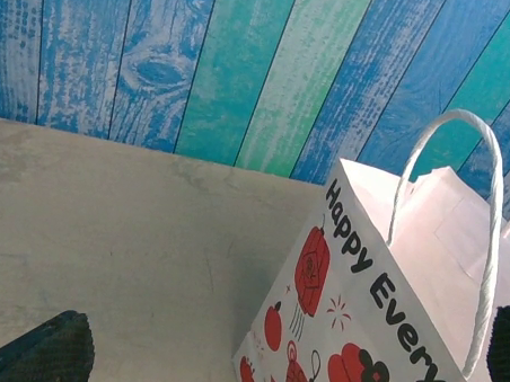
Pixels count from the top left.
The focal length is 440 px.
If the camera had to dodge the thin white loop handle located at (486, 292), which way should it dodge, left or right?
Left
Viewing the camera frame correctly, on which side of the gripper is the thin white loop handle located at (486, 292), right or left?
Right
